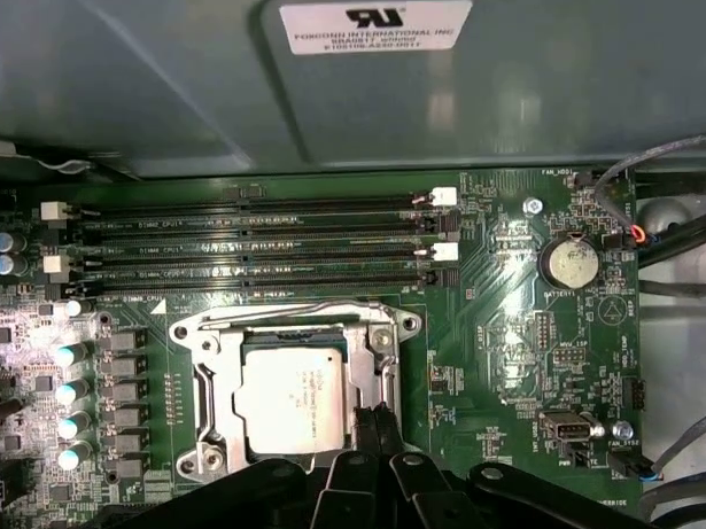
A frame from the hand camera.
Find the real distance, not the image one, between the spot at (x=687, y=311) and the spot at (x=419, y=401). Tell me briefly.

Roughly 12.9 cm in a straight line.

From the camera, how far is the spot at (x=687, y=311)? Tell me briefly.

I'd say 20.4 cm.

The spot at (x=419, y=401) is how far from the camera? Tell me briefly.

18.7 cm.

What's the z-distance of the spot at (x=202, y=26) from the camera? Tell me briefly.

Maybe 7.4 cm.

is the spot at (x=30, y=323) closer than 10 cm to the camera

No

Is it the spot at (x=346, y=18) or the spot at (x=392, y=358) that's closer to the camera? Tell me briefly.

The spot at (x=346, y=18) is closer.

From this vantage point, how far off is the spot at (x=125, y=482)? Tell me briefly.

It's roughly 18.6 cm from the lens.

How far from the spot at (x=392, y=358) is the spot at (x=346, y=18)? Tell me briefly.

Roughly 13.3 cm.

